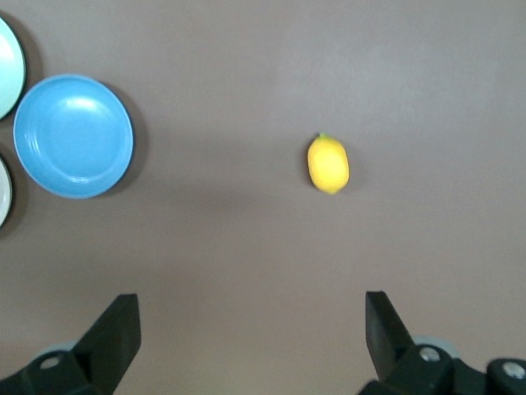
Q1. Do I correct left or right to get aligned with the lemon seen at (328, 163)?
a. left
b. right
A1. b

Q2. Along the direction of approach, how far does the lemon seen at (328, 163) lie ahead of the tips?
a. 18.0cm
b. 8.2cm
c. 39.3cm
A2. c

